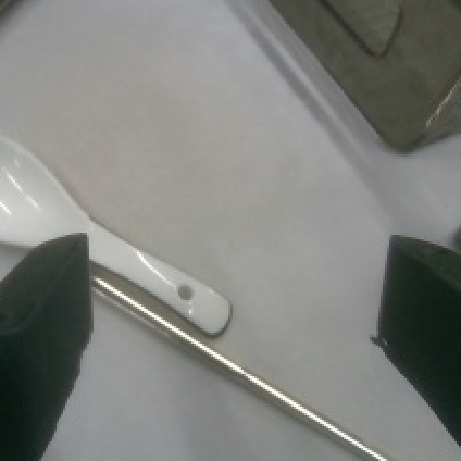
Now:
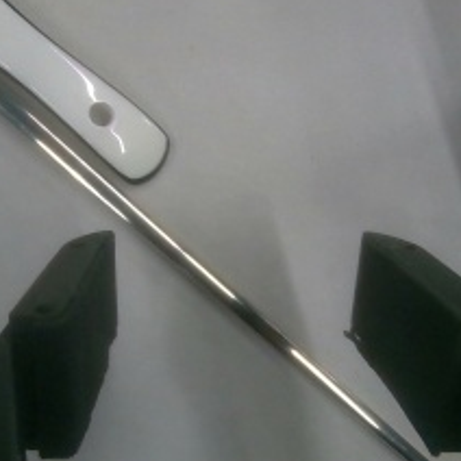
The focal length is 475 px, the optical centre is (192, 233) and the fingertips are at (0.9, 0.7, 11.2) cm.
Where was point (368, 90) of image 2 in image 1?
[354, 250]
